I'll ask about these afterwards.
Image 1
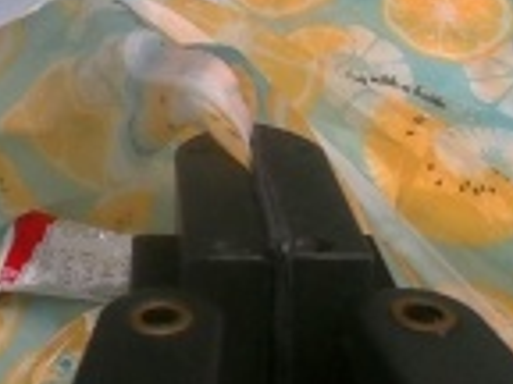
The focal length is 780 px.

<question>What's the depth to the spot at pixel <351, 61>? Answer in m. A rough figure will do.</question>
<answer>0.30</answer>
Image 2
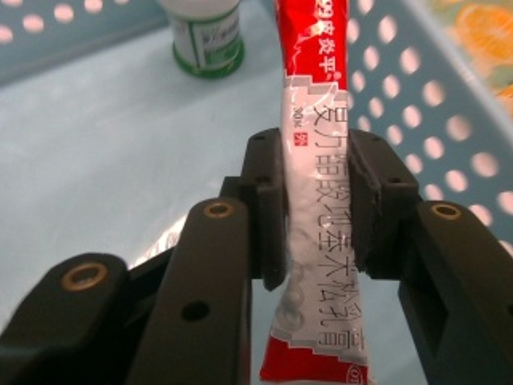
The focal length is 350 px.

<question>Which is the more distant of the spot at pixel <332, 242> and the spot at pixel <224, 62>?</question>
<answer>spot at pixel <224, 62></answer>
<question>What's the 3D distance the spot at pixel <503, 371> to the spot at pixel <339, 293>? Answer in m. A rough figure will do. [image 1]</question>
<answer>0.02</answer>
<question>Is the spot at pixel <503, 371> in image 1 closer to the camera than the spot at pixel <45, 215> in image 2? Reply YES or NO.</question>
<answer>YES.</answer>
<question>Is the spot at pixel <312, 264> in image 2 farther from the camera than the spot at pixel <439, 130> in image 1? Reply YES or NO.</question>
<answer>NO.</answer>
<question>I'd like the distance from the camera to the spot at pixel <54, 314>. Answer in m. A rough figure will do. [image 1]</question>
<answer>0.24</answer>
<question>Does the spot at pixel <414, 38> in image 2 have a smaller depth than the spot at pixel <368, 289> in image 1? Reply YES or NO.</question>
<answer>NO.</answer>
